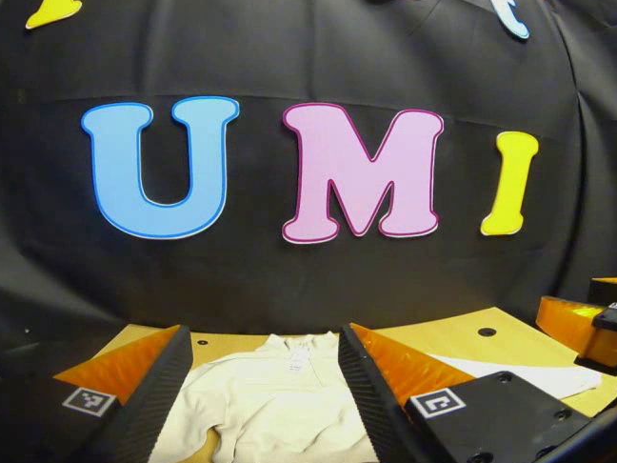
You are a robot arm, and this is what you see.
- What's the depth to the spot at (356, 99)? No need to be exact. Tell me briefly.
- Estimated at 22 in.
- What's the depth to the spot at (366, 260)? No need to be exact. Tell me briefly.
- Estimated at 27 in.
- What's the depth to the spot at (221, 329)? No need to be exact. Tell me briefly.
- Estimated at 29 in.
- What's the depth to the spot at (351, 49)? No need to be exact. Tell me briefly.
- Estimated at 21 in.
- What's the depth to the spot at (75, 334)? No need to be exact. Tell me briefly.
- Estimated at 25 in.
